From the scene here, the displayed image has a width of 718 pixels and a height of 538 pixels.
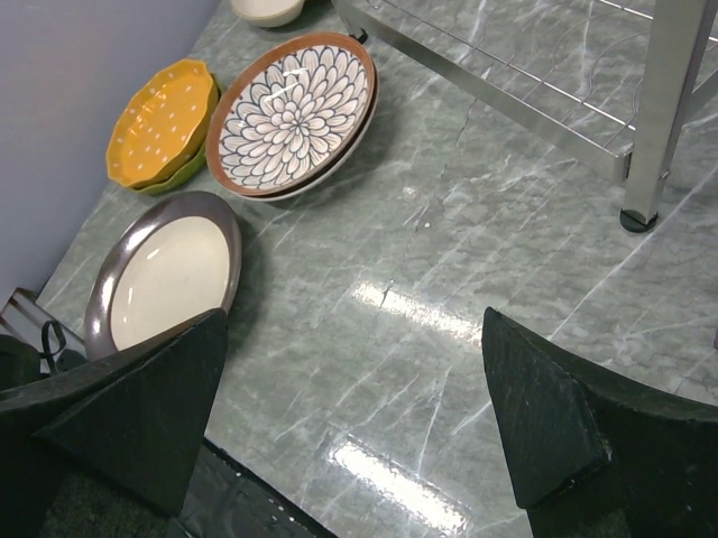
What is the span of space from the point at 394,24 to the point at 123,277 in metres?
0.43

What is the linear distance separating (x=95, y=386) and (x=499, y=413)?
0.10 m

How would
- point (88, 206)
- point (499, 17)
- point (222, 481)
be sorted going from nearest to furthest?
1. point (222, 481)
2. point (499, 17)
3. point (88, 206)

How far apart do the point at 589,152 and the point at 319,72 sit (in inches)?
12.76

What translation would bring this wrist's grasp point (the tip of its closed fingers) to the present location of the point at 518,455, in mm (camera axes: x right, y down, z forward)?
(43, 29, -39)

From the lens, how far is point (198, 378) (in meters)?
0.12

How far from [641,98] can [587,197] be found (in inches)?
5.05

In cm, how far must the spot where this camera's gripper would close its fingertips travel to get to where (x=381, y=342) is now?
22.3

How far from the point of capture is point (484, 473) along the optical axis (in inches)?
11.73

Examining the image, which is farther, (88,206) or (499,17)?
(88,206)

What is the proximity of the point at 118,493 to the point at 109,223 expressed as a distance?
0.61 meters

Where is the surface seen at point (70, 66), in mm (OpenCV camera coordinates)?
(-418, -282, 613)

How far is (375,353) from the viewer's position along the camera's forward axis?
365 millimetres

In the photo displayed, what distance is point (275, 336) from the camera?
1.361 ft

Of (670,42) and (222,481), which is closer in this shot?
(670,42)

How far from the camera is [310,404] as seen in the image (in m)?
0.37

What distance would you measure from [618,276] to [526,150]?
133 mm

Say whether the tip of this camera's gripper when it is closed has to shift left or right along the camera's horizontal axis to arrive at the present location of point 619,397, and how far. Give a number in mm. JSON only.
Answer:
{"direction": "right", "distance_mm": 48}

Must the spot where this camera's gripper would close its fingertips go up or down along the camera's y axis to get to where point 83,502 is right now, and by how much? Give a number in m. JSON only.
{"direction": "down", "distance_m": 0.023}

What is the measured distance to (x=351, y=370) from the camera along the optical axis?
14.50 inches

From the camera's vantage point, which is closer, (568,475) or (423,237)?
(568,475)

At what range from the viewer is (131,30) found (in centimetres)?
66.4

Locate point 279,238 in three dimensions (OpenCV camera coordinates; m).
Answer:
(-0.091, -0.030, 0.459)

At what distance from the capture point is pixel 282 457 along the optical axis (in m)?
0.37

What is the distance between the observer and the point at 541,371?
0.313ft

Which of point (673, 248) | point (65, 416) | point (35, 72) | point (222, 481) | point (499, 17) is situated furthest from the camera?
point (35, 72)

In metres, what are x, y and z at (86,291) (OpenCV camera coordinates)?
(-0.367, 0.033, 0.571)
